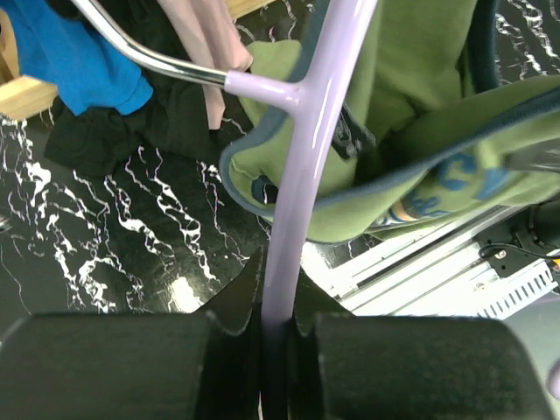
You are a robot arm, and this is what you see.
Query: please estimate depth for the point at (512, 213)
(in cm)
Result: Looking through the camera, the point at (512, 213) is about 48.1 cm away.
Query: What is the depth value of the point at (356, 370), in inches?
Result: From where the picture was taken, the point at (356, 370) is about 1.4 in away.
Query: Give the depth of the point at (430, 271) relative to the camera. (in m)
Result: The distance between the lens and the point at (430, 271) is 0.468 m.
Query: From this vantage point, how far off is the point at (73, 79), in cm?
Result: Seen from the camera, the point at (73, 79) lies at a depth of 37.1 cm.
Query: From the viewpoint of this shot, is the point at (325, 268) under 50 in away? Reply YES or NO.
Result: YES
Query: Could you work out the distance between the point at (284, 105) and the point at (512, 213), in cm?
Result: The distance separating the point at (284, 105) and the point at (512, 213) is roughly 52.4 cm.
